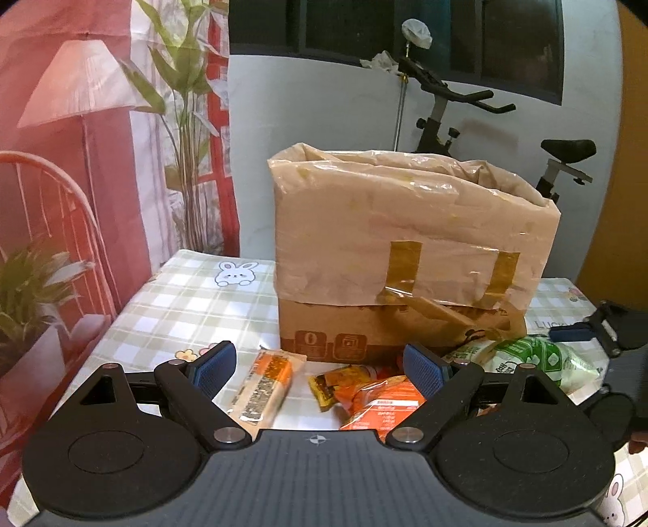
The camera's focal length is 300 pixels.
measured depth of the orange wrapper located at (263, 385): 29 cm
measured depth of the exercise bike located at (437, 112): 115 cm
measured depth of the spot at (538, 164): 105 cm
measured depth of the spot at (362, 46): 133 cm
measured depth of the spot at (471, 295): 28 cm
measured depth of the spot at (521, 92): 104 cm
